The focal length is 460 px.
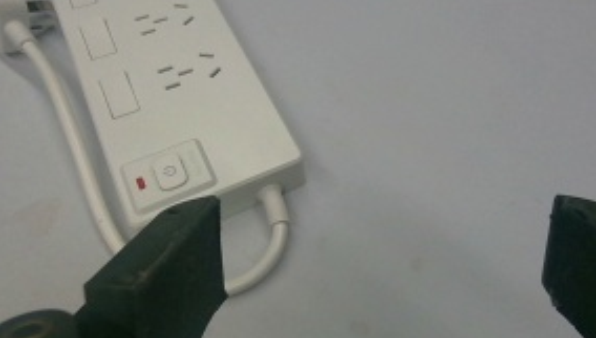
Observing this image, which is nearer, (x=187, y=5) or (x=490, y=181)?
(x=490, y=181)

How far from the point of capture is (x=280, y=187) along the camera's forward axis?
0.229m

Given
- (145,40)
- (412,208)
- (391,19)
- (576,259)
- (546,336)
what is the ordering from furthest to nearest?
1. (391,19)
2. (145,40)
3. (412,208)
4. (546,336)
5. (576,259)

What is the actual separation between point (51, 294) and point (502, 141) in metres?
0.244

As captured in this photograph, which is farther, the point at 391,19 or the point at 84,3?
the point at 391,19

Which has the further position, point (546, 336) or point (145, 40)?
point (145, 40)

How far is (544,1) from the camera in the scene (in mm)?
315

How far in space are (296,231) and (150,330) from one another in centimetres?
16.0

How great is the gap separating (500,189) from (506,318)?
6.9 cm

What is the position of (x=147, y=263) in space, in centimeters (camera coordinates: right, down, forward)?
(-2.3, 1.5, 7.3)

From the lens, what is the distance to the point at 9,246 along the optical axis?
0.747 ft

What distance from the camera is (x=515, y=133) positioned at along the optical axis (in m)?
0.256

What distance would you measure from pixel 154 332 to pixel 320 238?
0.520ft

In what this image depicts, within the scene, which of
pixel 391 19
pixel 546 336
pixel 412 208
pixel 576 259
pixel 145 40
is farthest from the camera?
pixel 391 19

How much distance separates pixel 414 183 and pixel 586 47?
0.542 ft

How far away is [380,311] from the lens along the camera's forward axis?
0.205 meters

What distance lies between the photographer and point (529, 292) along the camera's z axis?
207 mm

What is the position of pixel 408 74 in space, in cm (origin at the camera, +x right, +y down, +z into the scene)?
(6.9, -5.8, 28.1)

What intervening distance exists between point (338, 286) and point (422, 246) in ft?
0.155

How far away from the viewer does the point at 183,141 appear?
0.749 ft

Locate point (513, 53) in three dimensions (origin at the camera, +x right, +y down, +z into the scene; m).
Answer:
(0.141, -0.075, 0.289)

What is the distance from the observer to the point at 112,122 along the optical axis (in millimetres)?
236

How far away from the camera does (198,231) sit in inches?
3.42
